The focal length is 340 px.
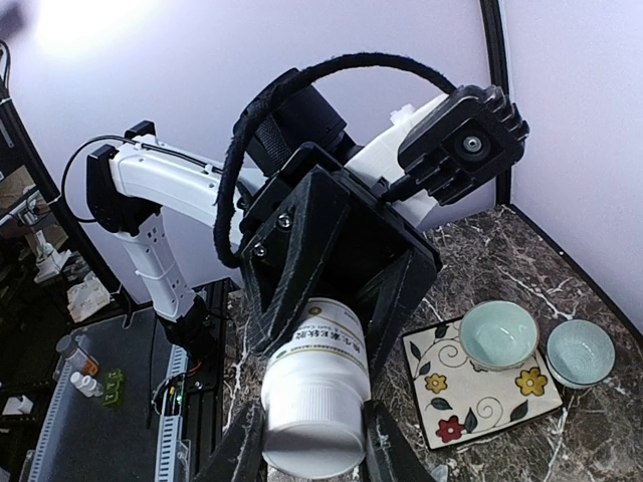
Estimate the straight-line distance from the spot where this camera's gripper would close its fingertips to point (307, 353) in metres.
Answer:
0.020

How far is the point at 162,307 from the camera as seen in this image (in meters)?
0.519

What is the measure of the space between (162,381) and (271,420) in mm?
647

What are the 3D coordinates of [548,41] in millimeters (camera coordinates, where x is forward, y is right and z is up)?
(439, 419, 355)

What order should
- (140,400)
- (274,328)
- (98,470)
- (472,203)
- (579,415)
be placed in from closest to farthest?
(274,328)
(579,415)
(98,470)
(140,400)
(472,203)

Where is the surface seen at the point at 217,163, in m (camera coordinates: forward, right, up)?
(0.337, -0.097, 0.080)

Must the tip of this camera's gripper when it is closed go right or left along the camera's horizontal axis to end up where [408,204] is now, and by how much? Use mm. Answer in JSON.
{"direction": "right", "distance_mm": 51}

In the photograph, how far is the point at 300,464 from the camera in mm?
81

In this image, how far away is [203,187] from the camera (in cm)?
30.8

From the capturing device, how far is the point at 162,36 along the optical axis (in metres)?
0.509

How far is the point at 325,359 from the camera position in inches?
3.75

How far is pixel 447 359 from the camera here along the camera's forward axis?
487 millimetres

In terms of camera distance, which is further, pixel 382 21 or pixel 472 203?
pixel 472 203

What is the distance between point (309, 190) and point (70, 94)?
2.210 feet

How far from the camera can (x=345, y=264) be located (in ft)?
0.571

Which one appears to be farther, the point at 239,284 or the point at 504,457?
the point at 239,284

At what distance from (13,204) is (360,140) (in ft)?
3.045

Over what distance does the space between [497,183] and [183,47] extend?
0.756 meters

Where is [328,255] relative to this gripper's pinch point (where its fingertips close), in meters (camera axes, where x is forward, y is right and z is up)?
(0.035, 0.006, 0.047)

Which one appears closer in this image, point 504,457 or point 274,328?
point 274,328

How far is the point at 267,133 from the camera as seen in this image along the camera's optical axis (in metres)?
0.231

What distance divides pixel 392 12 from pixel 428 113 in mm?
559

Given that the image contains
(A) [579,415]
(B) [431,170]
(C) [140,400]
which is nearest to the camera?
(B) [431,170]

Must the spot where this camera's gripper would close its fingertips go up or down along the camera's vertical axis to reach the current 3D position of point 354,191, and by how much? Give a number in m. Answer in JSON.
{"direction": "up", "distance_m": 0.075}

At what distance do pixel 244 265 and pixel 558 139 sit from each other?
2.137 feet

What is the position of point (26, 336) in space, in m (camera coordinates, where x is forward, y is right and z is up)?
(2.357, -2.657, -0.886)

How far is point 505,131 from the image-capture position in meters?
0.113
